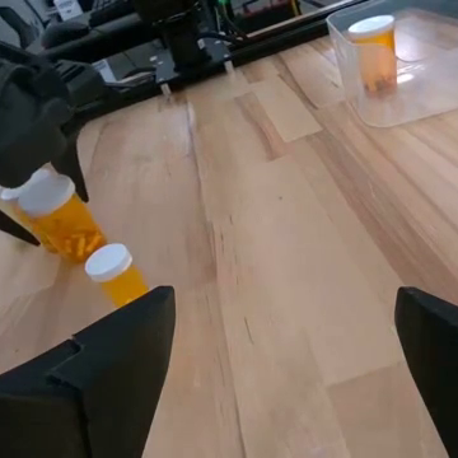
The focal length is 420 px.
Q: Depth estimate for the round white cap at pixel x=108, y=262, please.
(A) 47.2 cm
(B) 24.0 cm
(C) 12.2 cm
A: (B) 24.0 cm
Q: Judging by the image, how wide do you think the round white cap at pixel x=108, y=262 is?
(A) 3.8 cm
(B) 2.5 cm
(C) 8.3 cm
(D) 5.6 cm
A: (B) 2.5 cm
